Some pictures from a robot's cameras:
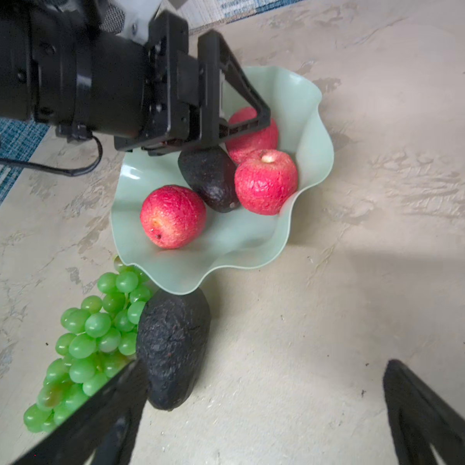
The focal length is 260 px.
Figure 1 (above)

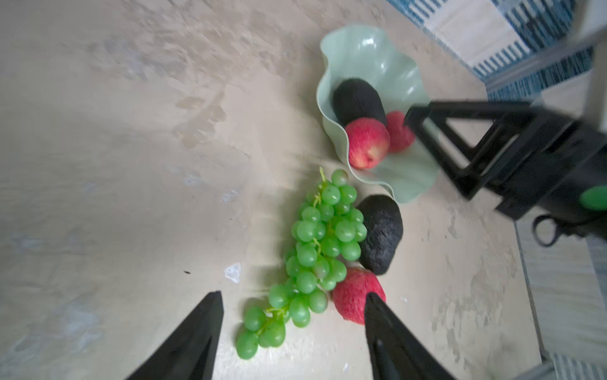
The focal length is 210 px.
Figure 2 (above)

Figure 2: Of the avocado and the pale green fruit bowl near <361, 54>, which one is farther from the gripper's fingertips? The pale green fruit bowl.
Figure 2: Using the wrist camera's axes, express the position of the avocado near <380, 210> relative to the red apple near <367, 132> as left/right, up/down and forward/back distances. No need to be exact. 16 mm right, 82 mm down, 5 mm forward.
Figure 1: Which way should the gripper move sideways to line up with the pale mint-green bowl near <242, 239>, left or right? Left.
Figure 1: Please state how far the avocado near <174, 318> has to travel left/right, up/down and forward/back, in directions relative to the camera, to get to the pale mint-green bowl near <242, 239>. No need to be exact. 45 mm right, 53 mm up, 65 mm forward.
